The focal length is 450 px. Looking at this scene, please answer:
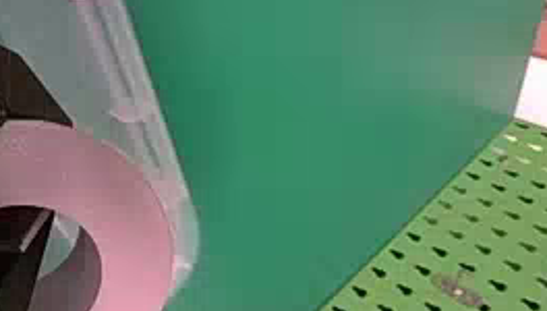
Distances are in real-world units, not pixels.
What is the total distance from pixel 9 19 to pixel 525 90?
1.34 metres

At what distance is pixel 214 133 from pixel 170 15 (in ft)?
0.37

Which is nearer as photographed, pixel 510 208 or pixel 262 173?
pixel 262 173

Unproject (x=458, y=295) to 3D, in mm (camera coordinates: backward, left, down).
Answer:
(-691, -285, 216)

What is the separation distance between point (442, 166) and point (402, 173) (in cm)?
14.6

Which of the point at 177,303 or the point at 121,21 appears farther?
the point at 177,303

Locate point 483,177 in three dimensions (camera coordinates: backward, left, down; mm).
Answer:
(-879, -405, 43)

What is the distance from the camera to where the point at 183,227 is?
0.686 ft

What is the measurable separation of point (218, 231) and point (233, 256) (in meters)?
0.05

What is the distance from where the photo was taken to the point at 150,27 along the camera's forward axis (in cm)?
32.3

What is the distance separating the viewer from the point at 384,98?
0.58 metres

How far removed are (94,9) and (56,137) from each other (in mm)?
43

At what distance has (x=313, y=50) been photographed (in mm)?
455

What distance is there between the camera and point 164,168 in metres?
0.17

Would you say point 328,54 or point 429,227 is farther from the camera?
point 429,227

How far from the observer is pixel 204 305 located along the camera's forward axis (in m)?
0.49

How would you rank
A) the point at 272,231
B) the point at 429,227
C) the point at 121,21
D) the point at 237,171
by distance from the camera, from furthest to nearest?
1. the point at 429,227
2. the point at 272,231
3. the point at 237,171
4. the point at 121,21

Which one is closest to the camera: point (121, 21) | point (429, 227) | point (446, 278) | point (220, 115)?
point (121, 21)

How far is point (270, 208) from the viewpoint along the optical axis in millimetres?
506

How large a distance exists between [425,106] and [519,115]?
2.169 ft

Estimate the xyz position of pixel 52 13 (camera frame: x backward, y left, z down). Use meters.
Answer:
(-0.163, 0.081, -0.052)

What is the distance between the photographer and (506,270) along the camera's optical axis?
71.6 cm

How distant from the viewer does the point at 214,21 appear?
359mm
